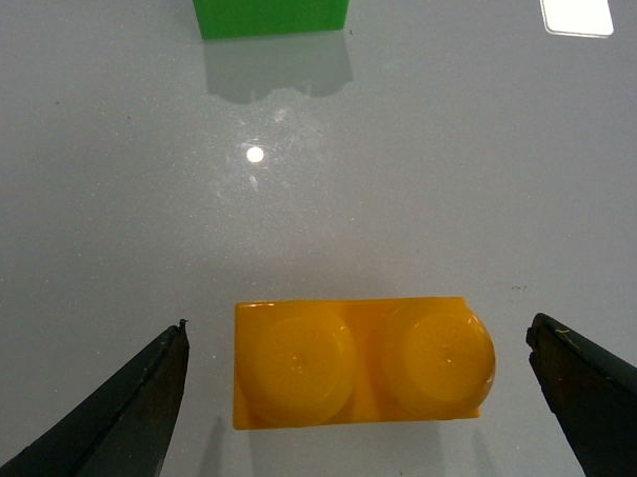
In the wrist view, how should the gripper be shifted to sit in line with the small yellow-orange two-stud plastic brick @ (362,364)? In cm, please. right: 0.4, down: 0.7
